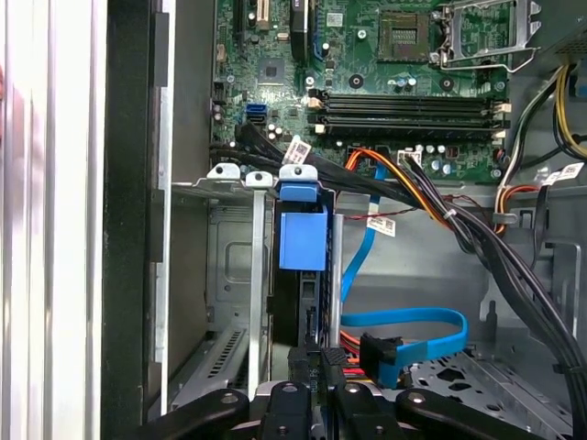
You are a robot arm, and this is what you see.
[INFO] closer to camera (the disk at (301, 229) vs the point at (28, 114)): the disk at (301, 229)
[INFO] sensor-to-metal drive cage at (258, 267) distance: 7 inches
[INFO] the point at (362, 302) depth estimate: 13 inches
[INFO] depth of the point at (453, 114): 12 inches
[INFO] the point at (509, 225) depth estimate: 11 inches
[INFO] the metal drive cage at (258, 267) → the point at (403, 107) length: 8 inches
